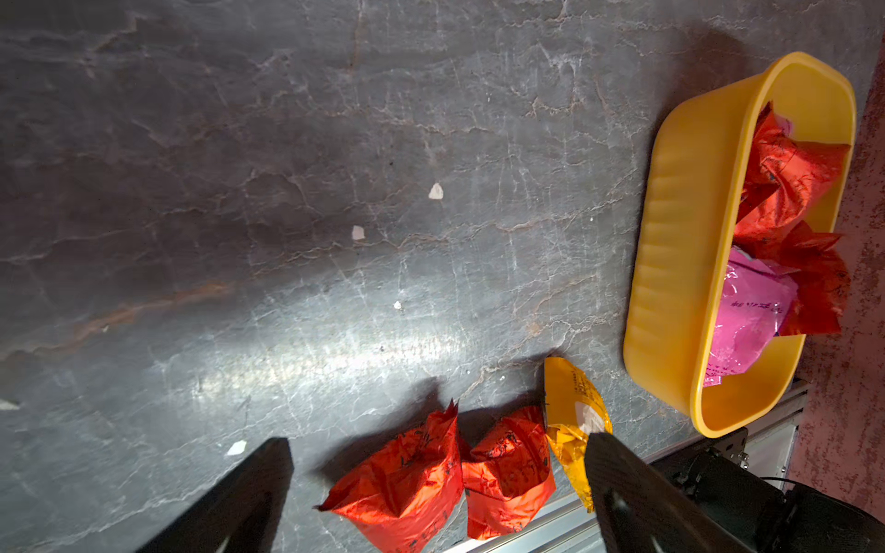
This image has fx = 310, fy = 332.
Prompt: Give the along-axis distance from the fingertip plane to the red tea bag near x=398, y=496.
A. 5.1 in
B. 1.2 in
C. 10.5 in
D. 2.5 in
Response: B

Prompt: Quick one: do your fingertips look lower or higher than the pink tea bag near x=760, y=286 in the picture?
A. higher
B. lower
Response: B

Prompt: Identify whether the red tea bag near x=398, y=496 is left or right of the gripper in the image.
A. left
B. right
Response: A

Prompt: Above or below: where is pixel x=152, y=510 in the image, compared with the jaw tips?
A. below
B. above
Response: A

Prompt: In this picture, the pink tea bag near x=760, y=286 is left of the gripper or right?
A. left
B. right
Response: B

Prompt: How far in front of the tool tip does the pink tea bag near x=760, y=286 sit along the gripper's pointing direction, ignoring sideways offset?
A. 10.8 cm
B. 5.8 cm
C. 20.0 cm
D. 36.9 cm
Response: A

